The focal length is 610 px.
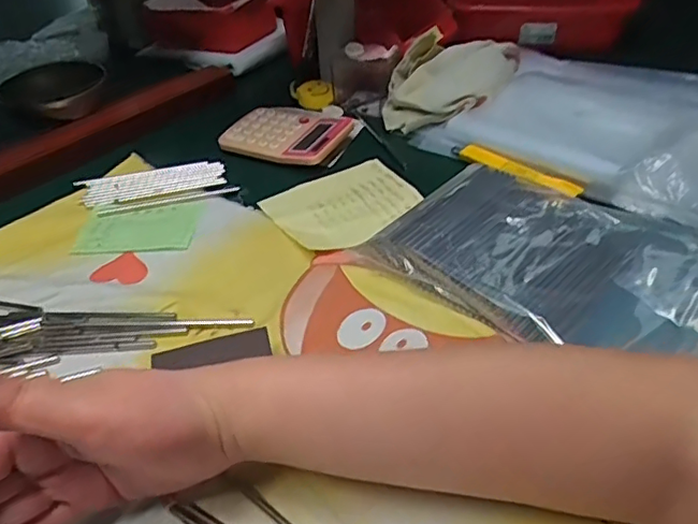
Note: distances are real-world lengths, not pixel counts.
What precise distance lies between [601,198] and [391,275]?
0.608 feet

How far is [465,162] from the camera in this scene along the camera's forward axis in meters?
0.545

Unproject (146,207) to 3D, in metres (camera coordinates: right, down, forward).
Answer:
(-0.172, -0.046, 0.522)

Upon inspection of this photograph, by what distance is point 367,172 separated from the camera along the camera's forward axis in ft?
1.798

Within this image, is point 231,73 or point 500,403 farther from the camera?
point 231,73

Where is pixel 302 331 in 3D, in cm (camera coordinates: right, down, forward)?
(-3.0, 4.5, 40.0)

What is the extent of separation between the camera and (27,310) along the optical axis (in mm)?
430

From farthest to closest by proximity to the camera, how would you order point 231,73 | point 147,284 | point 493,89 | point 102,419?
point 231,73
point 493,89
point 147,284
point 102,419

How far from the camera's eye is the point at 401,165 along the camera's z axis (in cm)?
55.0

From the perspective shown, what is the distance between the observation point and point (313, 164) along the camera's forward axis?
0.548 m

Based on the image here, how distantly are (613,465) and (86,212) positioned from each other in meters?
0.440

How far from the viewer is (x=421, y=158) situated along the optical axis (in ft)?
1.856

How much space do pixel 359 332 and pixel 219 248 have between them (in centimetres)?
14.1

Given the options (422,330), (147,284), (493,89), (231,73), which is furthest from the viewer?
(231,73)

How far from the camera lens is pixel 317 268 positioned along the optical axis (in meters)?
0.448

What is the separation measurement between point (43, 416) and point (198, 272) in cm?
22.6

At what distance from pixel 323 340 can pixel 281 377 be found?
12.0 cm

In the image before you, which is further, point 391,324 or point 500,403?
point 391,324

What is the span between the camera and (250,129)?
59.4 centimetres

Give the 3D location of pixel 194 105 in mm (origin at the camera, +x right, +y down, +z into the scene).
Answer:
(-165, -168, 660)

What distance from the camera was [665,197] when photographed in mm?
447

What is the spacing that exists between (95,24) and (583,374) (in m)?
0.770

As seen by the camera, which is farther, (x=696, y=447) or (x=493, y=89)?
(x=493, y=89)
